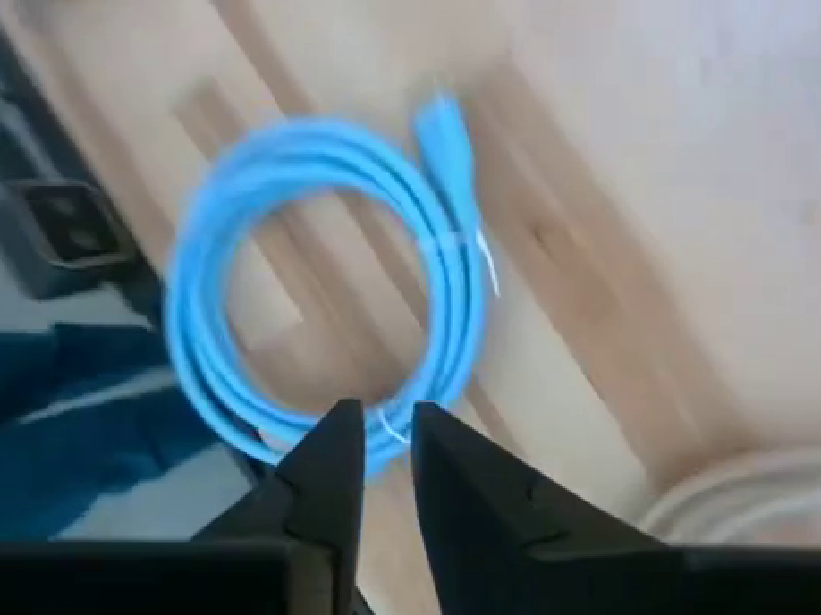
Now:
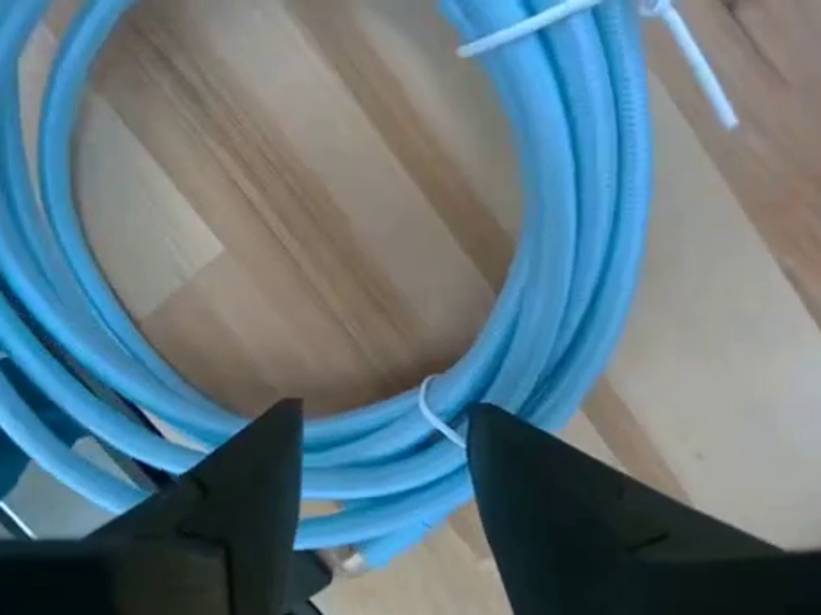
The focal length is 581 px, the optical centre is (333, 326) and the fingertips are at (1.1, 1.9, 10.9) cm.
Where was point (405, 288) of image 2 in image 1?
[389, 344]
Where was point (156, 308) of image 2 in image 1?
[259, 349]
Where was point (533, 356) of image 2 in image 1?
[439, 371]
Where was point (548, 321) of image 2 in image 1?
[449, 355]
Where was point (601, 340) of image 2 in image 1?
[468, 362]
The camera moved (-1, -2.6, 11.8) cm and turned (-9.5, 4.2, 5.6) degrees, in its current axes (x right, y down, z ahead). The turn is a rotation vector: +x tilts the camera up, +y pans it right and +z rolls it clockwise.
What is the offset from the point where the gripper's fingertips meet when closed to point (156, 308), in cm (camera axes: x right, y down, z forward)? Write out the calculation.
Same point in image 1: (259, 349)
Lens distortion: small
Without the rotation = (259, 349) rotated by (9.5, -4.2, -5.6) degrees = (212, 261)
Parallax in x = 212 - 156 = 56 px
Pixels from centre = 212 - 333 = -121 px
Depth = (focal length * move right - pixels from centre * move ahead) / parallax = (581 * (-1) - (-121) * 11.8) / 56 = (-581 - (-1427.8)) / 56 = 846.8 / 56 = 15.1 cm
Right of the camera = (x - centre x) * depth / focal length = (156 - 333) * 15.1 / 581 = -4.6 cm
Down from the camera = (y - centre y) * depth / focal length = (308 - 326) * 15.1 / 581 = -0.5 cm
Offset = (right, down, depth) - fingertips = (-4.6, -0.5, 15.1) - (1.1, 1.9, 10.9) = (-5.7, -2.4, 4.2) cm
Between the fingers? no
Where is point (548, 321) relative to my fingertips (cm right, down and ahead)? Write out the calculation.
Same point in image 1: (449, 355)
Lens distortion: small
Without the rotation = (449, 355) rotated by (9.5, -4.2, -5.6) degrees = (403, 249)
Parallax in x = 403 - 548 = -145 px
Pixels from centre = 403 - 333 = 70 px
Depth = (focal length * move right - pixels from centre * move ahead) / parallax = (581 * (-1) - 70 * 11.8) / (-145) = (-581 - 826) / (-145) = -1407 / (-145) = 9.7 cm
Right of the camera = (x - centre x) * depth / focal length = (548 - 333) * 9.7 / 581 = 3.6 cm
Down from the camera = (y - centre y) * depth / focal length = (321 - 326) * 9.7 / 581 = -0.1 cm
Offset = (right, down, depth) - fingertips = (3.6, -0.1, 9.7) - (1.1, 1.9, 10.9) = (2.5, -2.0, -1.2) cm
Between the fingers? no
